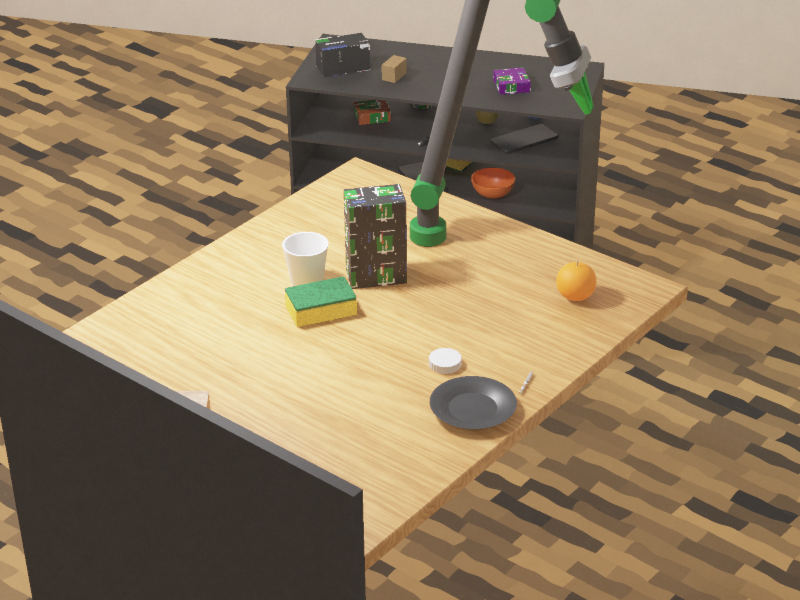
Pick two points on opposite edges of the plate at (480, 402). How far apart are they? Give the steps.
Actual size: about 14.0 cm
Edges: (429, 402), (516, 402)
Size in the image = 516 - 429 = 87 px
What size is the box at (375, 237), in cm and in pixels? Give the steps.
Actual size: about 18.2 cm
Edges: (374, 186), (377, 286)
Size in the image = sqrt((377 - 374)^2 + (286 - 186)^2) = 100 px
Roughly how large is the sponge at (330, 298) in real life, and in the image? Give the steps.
Actual size: about 11.9 cm
Edges: (287, 308), (355, 294)
Size in the image = sqrt((355 - 287)^2 + (308 - 294)^2) = 69 px
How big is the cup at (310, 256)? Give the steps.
Actual size: about 7.0 cm
Edges: (286, 261), (326, 253)
Size in the image = sqrt((326 - 286)^2 + (261 - 253)^2) = 41 px
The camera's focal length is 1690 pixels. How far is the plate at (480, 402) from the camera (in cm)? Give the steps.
Distance = focal length * actual size / size in the image = 1690 * 14.0 / 87 = 272.0 cm
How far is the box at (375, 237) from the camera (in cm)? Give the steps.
Distance = focal length * actual size / size in the image = 1690 * 18.2 / 100 = 307.6 cm
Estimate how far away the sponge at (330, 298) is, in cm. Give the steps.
Distance = focal length * actual size / size in the image = 1690 * 11.9 / 69 = 291.5 cm
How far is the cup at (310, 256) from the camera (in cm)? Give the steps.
Distance = focal length * actual size / size in the image = 1690 * 7.0 / 41 = 288.5 cm
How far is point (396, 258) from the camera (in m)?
3.002
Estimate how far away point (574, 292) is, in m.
2.949
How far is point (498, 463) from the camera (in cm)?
402.0
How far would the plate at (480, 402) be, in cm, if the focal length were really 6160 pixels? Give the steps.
Distance = focal length * actual size / size in the image = 6160 * 14.0 / 87 = 991.3 cm
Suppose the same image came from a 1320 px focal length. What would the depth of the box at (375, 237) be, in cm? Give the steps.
Distance = focal length * actual size / size in the image = 1320 * 18.2 / 100 = 240.2 cm
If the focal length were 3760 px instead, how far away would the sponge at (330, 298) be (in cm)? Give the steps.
Distance = focal length * actual size / size in the image = 3760 * 11.9 / 69 = 648.5 cm
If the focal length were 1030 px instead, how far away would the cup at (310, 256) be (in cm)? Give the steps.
Distance = focal length * actual size / size in the image = 1030 * 7.0 / 41 = 175.9 cm
